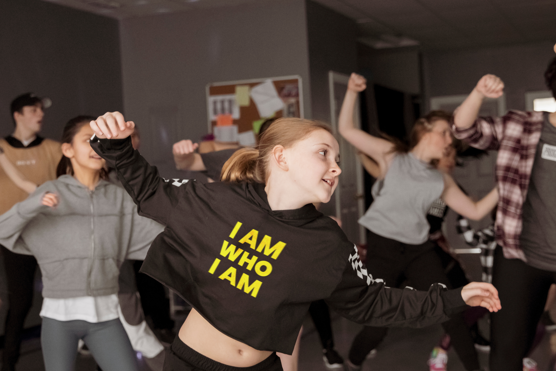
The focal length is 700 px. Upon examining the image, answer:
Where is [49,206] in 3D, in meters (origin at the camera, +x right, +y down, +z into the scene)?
(-0.85, 0.08, 2.54)

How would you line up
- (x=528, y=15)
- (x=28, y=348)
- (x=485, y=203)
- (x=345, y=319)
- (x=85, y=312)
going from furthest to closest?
1. (x=528, y=15)
2. (x=345, y=319)
3. (x=28, y=348)
4. (x=485, y=203)
5. (x=85, y=312)

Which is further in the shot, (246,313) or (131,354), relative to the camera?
(131,354)

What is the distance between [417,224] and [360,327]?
2026mm

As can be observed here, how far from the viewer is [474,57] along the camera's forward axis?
10.6 metres

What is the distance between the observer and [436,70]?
423 inches

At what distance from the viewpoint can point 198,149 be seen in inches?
157

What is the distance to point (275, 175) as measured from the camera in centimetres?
206

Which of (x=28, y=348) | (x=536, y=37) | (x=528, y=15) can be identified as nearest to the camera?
(x=28, y=348)

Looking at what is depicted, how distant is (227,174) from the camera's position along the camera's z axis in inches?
86.0

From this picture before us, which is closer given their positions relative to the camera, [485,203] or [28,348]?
[485,203]

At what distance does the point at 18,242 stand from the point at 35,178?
2.27 meters

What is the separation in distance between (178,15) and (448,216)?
5.51 meters

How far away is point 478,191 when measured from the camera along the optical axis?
10.7 m

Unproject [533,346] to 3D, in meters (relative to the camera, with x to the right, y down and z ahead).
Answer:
(1.78, 1.12, 4.94)

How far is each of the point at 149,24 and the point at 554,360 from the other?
187 inches

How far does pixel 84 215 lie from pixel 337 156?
1.17 metres

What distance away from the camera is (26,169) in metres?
4.79

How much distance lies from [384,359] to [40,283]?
2681 millimetres

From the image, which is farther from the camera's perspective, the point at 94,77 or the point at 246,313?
the point at 94,77

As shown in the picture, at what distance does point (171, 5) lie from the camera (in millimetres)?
6484

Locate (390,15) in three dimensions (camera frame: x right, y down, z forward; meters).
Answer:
(1.20, -1.82, 7.51)

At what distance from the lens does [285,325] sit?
193cm
